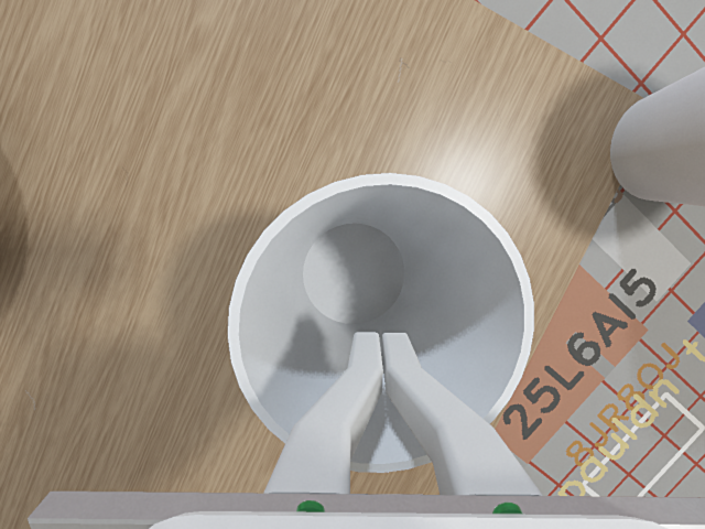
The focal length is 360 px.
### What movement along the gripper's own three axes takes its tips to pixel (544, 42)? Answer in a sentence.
Relative to the jaws and in their own frame, pixel (544, 42) is 9.7 cm right, 12.0 cm up and 12.0 cm forward.

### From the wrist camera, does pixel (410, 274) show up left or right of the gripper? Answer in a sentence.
With respect to the fingers, pixel (410, 274) is located on the right.

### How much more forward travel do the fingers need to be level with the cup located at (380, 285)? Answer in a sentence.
Only counting the approach direction, the cup located at (380, 285) is forward of the fingertip plane by 8.0 cm.

